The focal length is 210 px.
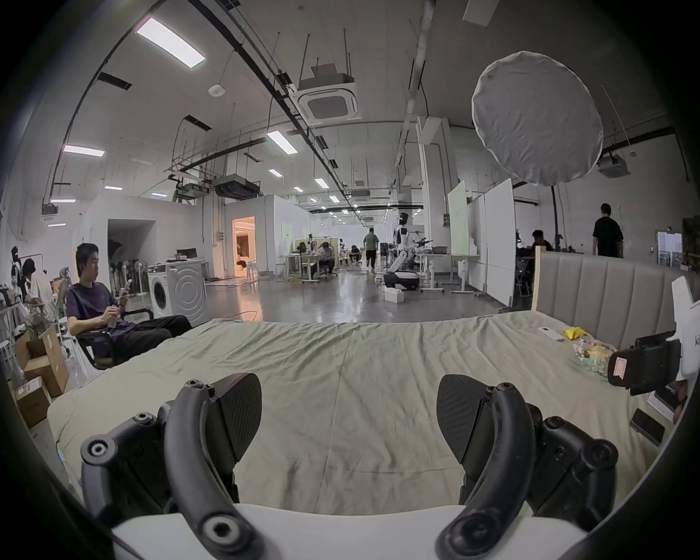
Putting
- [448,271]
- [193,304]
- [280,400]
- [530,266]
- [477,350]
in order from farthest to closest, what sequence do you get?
[448,271]
[530,266]
[193,304]
[477,350]
[280,400]

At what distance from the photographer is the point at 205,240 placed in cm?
590.4

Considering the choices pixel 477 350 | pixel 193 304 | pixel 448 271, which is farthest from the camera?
pixel 448 271

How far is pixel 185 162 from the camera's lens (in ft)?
15.033

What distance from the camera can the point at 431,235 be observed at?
5.148 metres

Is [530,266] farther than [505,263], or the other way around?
[530,266]

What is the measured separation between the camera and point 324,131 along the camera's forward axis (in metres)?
5.250

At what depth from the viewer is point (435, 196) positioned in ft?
16.747

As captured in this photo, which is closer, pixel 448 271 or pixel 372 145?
pixel 448 271

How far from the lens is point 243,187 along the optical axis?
18.934 ft

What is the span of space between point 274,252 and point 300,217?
1702mm

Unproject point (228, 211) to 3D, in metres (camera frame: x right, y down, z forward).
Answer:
(-4.369, -2.503, 6.364)

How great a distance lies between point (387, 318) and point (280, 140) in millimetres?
4242

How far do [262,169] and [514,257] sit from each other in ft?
24.711

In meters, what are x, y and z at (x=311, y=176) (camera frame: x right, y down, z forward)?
(-1.384, -3.776, 6.827)

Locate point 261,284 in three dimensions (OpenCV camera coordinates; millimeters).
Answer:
(-2484, 91, 5486)

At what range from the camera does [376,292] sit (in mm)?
3952

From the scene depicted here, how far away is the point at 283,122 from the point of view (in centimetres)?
372.4

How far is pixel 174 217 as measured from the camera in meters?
4.934

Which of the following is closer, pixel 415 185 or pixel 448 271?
pixel 448 271

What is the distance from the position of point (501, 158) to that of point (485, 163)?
242.47 inches

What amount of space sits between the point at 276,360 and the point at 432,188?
19.213ft

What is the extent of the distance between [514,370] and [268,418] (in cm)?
69.3
